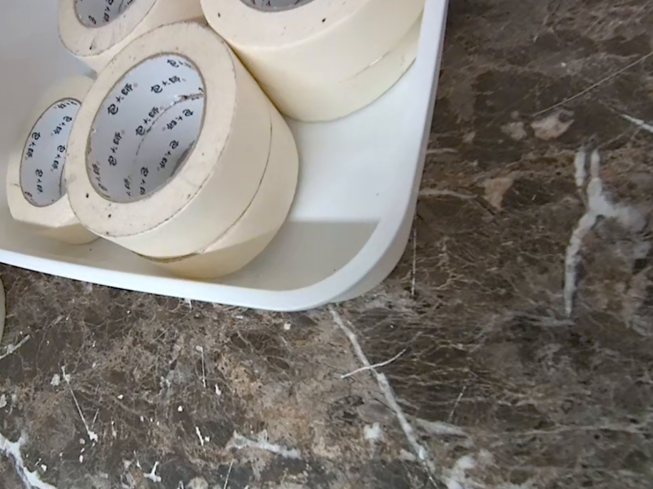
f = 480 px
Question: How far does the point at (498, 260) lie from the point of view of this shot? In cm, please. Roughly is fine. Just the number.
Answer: 25

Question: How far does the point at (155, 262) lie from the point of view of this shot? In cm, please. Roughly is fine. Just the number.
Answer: 26

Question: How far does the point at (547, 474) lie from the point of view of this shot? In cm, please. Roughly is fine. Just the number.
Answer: 22

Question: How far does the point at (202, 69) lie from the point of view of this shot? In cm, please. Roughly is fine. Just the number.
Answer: 23

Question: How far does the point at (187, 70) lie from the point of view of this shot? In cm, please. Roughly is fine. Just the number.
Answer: 25

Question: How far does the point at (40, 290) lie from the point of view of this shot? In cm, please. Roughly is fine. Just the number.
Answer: 35

